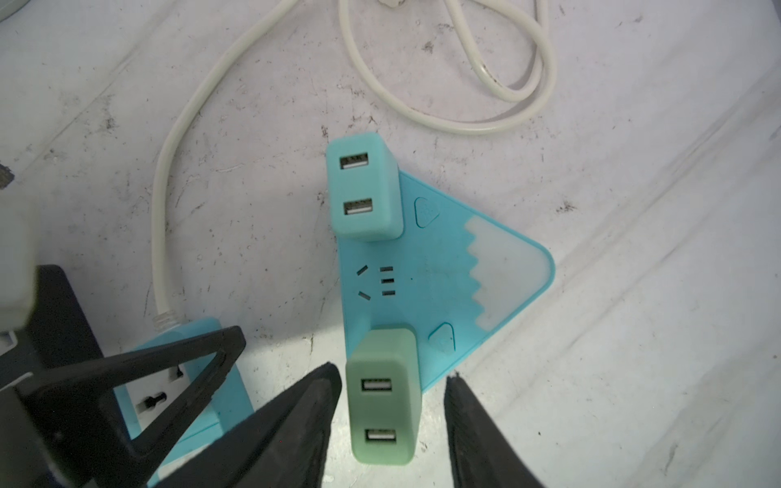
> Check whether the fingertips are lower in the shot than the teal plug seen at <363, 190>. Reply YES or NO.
YES.
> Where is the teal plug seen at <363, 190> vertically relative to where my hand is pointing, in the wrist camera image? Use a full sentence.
In the gripper frame, the vertical correction needed to align with the teal plug seen at <363, 190> is 5.2 cm up.
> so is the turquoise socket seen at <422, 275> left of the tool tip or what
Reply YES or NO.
NO
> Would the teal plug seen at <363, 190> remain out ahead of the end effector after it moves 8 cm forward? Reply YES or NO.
NO
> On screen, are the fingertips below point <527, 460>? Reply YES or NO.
NO.
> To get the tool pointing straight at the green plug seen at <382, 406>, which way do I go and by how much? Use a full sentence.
Relative to where the gripper currently aims, the green plug seen at <382, 406> lies 0.0 cm right and 1.7 cm down.
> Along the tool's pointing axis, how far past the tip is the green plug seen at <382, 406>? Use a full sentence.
Along where the gripper points, the separation between its tips and the green plug seen at <382, 406> is 0.7 cm.
